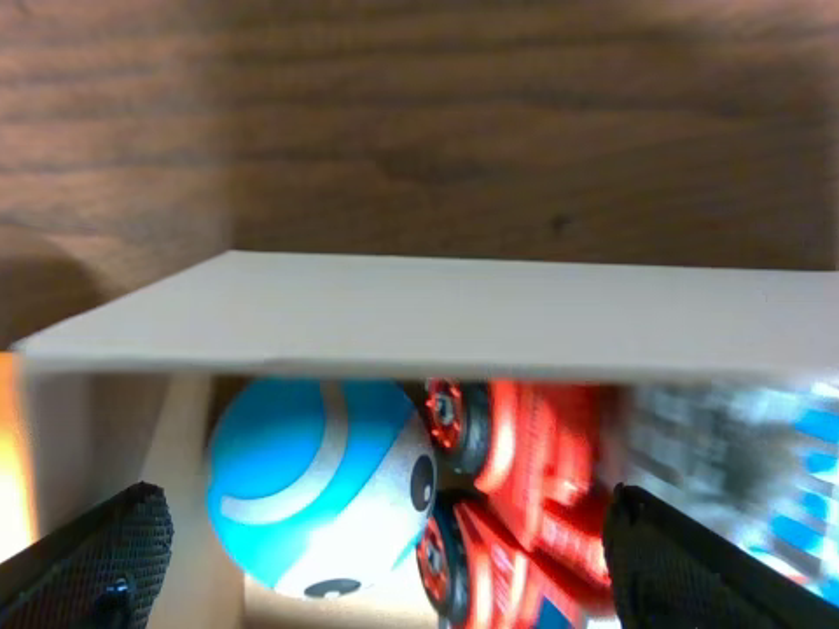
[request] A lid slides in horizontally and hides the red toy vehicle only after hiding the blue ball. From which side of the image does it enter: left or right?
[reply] left
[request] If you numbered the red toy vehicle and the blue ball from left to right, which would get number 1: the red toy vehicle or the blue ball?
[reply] the blue ball
